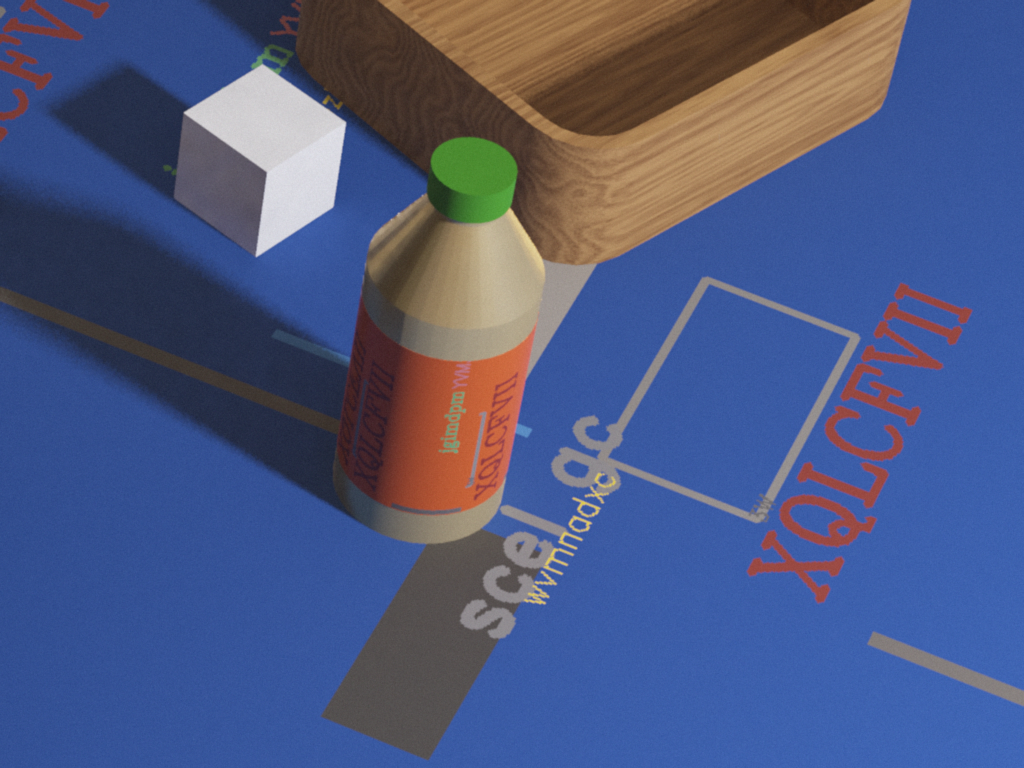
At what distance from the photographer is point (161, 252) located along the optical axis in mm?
1708

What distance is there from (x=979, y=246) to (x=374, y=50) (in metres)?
0.25

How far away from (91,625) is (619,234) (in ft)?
0.95

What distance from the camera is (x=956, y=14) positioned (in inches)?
74.05

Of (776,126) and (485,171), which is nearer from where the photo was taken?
(485,171)

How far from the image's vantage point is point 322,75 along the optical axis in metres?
1.79

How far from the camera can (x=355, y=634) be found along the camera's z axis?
1.58 m

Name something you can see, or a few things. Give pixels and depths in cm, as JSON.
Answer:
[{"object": "cube", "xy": [259, 160], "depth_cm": 168.7}]

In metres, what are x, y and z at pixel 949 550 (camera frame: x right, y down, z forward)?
(0.163, 0.062, 1.652)

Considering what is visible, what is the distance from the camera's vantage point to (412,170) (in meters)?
1.76

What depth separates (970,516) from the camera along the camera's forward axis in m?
1.67

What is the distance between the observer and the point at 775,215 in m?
1.77

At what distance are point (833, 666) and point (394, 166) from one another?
29.5cm

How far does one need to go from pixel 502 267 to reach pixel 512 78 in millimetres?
276

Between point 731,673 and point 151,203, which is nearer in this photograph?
point 731,673

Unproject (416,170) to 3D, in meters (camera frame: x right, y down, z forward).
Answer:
(-0.038, -0.085, 1.762)

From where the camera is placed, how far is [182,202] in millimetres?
1728

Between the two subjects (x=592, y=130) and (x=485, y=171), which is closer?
(x=485, y=171)
